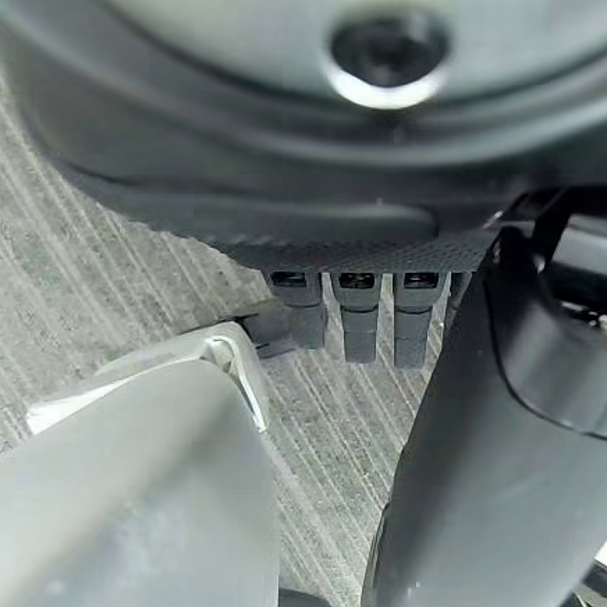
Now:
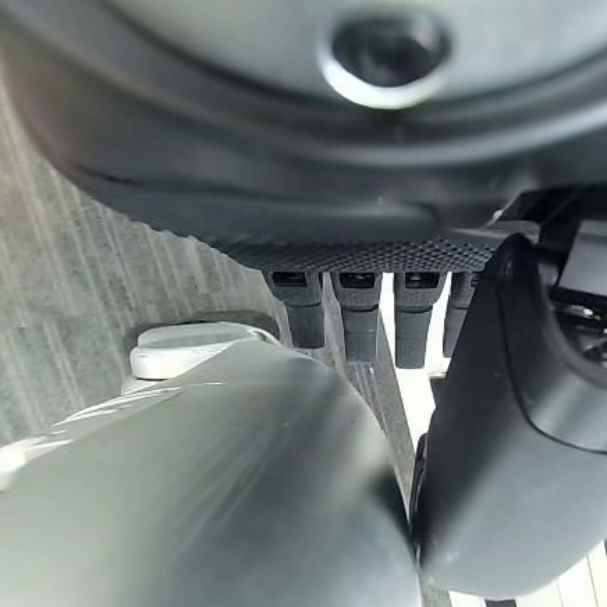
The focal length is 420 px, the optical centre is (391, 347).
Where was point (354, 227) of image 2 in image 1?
on the gripper
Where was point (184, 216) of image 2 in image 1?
on the gripper
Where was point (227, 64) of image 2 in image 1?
on the gripper
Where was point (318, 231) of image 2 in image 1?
on the gripper
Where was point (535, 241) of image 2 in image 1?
on the gripper
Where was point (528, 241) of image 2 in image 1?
on the gripper
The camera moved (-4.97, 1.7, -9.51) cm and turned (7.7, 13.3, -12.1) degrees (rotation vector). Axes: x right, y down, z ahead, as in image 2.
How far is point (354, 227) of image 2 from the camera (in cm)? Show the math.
In image 1: it moves with the camera, so can't triangulate
Depth by eye ≈ 6.7 cm
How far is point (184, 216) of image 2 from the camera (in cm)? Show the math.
In image 1: it moves with the camera, so can't triangulate
Depth by eye ≈ 6.3 cm
